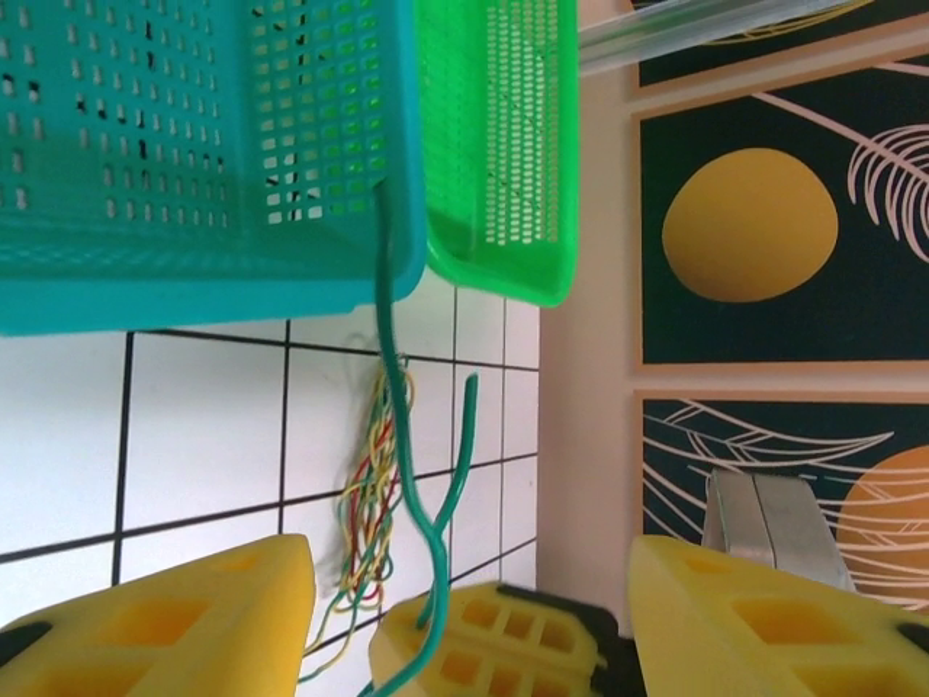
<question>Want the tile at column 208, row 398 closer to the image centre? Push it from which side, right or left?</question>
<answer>left</answer>
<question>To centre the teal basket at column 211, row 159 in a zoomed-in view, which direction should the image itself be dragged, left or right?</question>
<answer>right</answer>
